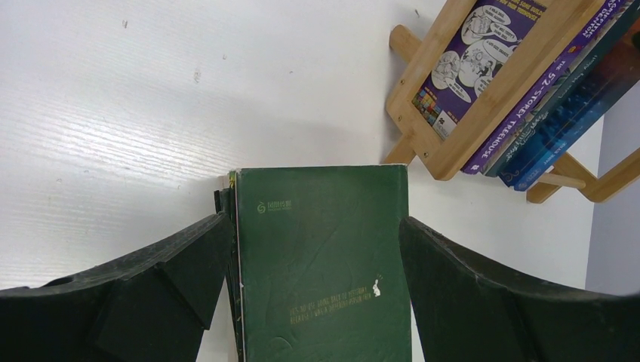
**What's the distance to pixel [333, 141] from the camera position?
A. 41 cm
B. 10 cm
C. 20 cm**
A

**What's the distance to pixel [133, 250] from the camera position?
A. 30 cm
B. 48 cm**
A

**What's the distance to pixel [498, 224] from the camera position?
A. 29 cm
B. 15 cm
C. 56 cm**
C

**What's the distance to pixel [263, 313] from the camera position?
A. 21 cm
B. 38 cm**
A

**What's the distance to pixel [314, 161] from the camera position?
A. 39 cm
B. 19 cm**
A

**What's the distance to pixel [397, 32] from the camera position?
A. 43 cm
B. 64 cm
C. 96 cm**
A

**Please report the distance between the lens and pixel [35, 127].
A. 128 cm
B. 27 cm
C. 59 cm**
B

